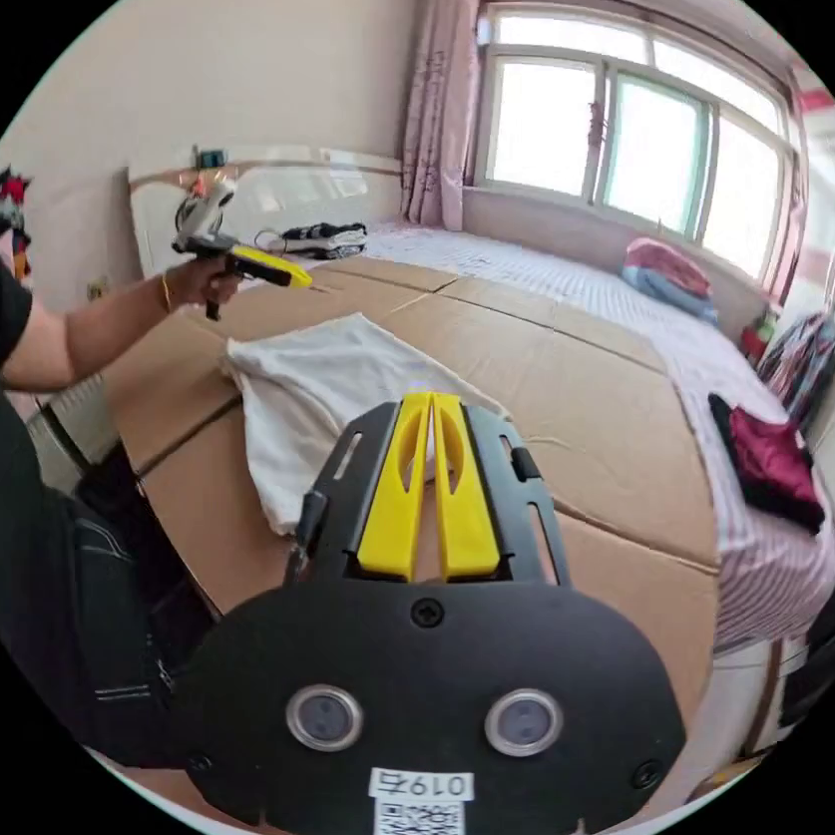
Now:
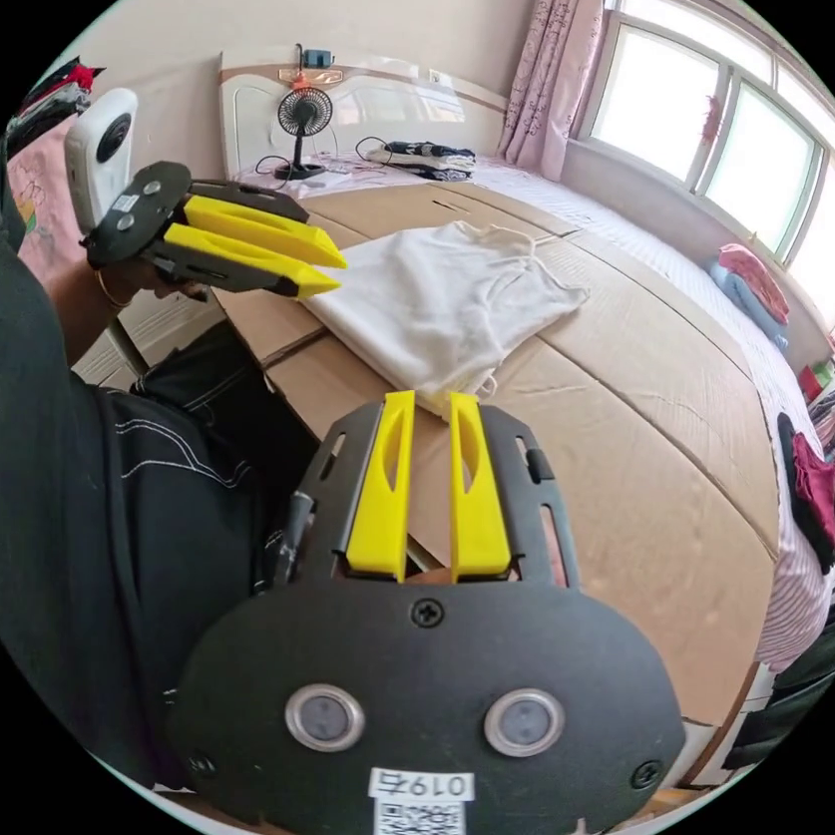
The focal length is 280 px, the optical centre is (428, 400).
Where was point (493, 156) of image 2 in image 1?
[397, 220]
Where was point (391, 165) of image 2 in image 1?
[288, 252]
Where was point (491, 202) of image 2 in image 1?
[370, 272]
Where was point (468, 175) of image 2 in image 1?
[361, 247]
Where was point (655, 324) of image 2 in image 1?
[522, 353]
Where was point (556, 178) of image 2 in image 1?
[458, 227]
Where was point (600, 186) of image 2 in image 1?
[501, 225]
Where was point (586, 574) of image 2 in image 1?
hidden
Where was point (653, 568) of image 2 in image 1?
hidden
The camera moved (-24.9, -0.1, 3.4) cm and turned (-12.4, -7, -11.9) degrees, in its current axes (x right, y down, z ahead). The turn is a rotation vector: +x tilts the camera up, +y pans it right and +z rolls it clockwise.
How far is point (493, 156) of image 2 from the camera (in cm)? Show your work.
Same point in image 1: (397, 220)
Lens distortion: too large to triangulate
Depth ≈ 238.5 cm
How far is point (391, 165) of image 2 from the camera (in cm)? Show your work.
Same point in image 1: (288, 252)
Lens distortion: too large to triangulate
Depth ≈ 131.6 cm
